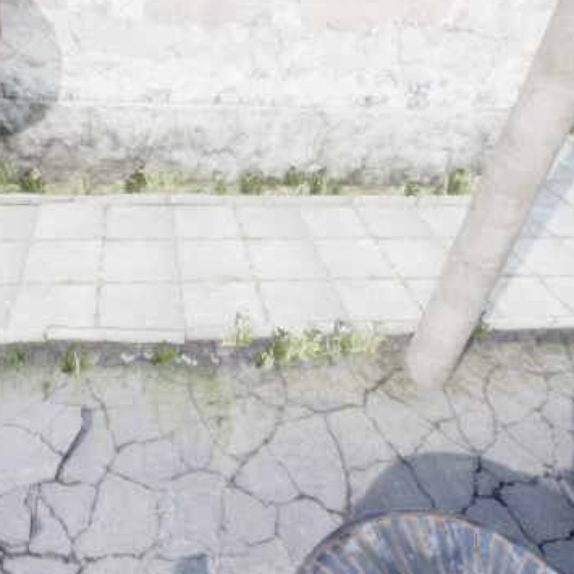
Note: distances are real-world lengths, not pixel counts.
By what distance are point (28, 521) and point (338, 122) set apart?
7189mm

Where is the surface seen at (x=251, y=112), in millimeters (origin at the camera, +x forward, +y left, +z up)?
(8148, 610, 2748)

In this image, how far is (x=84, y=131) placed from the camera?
7648mm

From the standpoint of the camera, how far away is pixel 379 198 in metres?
8.88

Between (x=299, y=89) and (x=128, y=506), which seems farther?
(x=299, y=89)

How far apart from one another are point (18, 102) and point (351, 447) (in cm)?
658

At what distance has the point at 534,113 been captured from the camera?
4126 millimetres

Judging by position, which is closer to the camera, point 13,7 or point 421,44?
point 13,7

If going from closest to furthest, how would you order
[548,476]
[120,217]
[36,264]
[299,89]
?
[548,476], [36,264], [120,217], [299,89]

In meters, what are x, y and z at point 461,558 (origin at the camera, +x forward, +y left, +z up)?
(3.36, -1.03, -1.66)

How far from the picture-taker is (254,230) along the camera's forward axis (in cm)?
777

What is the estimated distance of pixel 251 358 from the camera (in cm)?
564

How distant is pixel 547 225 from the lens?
920cm

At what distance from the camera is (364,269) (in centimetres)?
737

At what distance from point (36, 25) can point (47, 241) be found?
2956 mm

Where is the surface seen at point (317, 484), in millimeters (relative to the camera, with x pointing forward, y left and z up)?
(4572, -232, -1710)

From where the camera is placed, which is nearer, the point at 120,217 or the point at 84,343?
the point at 84,343

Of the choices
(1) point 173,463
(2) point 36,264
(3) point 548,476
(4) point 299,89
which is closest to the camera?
(1) point 173,463

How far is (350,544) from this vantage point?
3.28 m

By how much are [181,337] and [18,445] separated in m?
1.97

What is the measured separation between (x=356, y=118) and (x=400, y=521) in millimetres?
6709

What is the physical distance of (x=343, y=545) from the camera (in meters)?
3.26

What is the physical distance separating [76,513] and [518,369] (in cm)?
486
